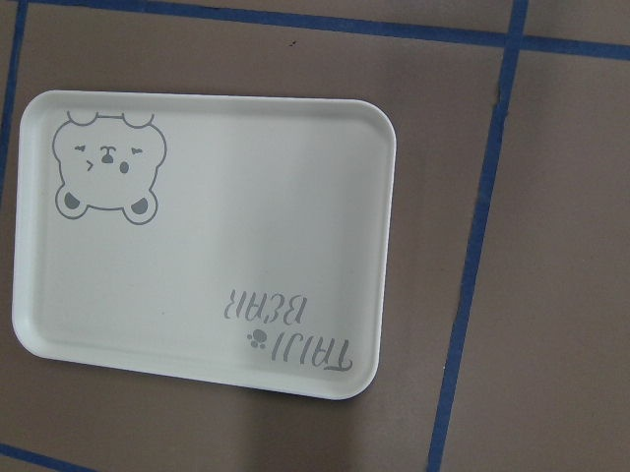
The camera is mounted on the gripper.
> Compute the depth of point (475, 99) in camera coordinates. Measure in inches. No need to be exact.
Depth: 13 in.
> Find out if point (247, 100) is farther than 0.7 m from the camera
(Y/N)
N
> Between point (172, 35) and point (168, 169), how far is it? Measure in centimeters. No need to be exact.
About 11 cm.
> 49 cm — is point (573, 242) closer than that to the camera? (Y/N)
Y
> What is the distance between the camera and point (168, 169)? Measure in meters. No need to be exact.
Around 0.37 m.
